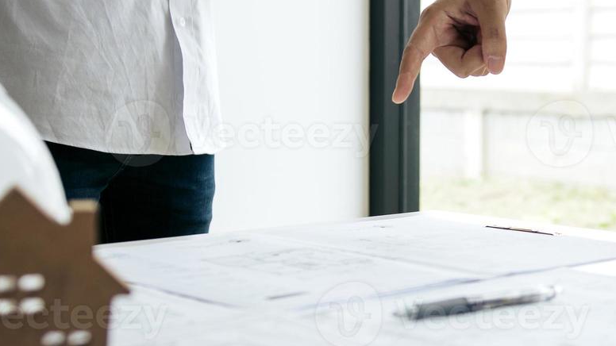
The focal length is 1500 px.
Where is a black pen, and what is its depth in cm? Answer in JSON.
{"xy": [477, 304], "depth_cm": 113.1}
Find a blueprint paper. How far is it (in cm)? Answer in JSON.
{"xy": [461, 245], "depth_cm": 143.3}
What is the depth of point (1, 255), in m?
0.924
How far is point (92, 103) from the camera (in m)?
1.793
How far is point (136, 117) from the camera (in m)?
1.818
